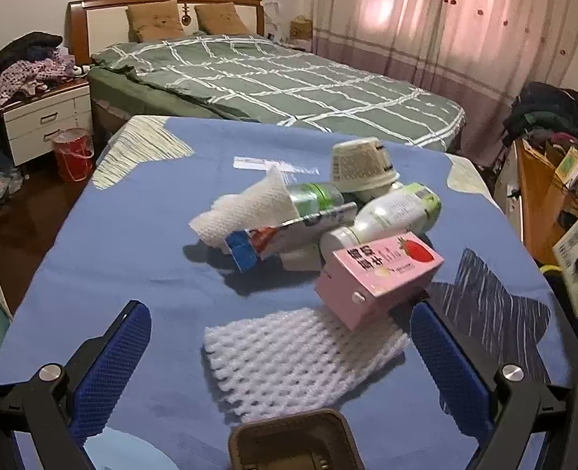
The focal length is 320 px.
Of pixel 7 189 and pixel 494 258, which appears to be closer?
pixel 494 258

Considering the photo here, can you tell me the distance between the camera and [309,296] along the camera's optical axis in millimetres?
277

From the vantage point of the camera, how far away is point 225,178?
0.40 m

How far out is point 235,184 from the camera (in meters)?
0.39

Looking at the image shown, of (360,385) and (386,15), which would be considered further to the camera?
(386,15)

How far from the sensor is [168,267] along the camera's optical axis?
0.901 ft

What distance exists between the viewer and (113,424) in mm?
160

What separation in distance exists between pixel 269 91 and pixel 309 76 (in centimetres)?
54.7

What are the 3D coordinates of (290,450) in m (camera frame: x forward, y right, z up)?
(0.169, 0.003, -0.136)

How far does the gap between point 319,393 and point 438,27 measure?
10.791ft

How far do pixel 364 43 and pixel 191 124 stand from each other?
3.14 metres

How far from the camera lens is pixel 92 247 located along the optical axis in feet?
0.89

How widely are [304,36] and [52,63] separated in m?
2.73

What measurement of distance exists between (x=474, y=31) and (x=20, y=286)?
3.73 meters

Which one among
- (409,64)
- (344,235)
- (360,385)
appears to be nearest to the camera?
(360,385)

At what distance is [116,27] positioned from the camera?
1676mm

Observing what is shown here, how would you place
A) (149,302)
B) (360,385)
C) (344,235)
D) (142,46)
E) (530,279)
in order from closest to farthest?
(360,385) → (149,302) → (344,235) → (530,279) → (142,46)

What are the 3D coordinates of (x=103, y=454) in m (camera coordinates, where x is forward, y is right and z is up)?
(0.142, -0.114, -0.142)

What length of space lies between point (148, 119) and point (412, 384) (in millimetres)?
502

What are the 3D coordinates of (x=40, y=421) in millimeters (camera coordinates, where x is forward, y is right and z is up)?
(45, -53, -42)

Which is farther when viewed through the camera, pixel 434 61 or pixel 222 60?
pixel 434 61

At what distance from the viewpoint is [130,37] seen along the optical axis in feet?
5.84

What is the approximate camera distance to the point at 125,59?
1.56 meters
